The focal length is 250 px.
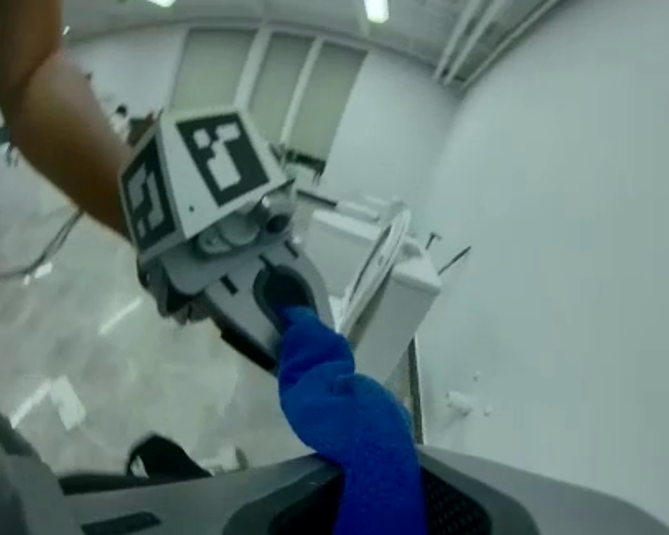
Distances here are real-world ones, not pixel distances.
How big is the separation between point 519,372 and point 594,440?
288 mm

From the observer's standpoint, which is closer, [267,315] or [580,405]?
[267,315]

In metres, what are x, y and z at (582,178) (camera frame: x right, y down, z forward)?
(0.729, -0.324, 0.543)

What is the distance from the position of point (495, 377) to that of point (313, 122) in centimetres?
447.7

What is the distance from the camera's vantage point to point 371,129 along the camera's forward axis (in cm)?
378.7

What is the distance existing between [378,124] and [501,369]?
159.51 inches

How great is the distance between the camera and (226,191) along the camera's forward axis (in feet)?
0.474

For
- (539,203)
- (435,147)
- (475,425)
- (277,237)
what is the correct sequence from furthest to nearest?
(435,147), (539,203), (475,425), (277,237)

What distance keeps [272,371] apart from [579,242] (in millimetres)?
778

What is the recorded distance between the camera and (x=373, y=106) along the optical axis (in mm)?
3705

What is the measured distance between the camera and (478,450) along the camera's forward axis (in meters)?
0.494

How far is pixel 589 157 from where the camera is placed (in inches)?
20.96

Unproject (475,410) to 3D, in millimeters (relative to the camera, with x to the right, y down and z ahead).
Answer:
(433, 437, 606)

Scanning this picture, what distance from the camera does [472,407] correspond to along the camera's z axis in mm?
620

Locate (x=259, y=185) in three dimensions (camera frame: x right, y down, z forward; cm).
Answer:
(-4.9, -5.4, 16.5)

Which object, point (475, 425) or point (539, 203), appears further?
point (539, 203)

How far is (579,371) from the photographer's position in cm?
33.7

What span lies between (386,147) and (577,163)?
11.548ft

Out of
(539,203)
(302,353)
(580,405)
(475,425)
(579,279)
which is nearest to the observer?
(302,353)

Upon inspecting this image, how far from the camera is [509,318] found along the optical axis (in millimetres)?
654

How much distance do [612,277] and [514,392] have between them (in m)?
0.382

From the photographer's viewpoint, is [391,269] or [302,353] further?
[391,269]

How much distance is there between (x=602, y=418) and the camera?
23.3 cm
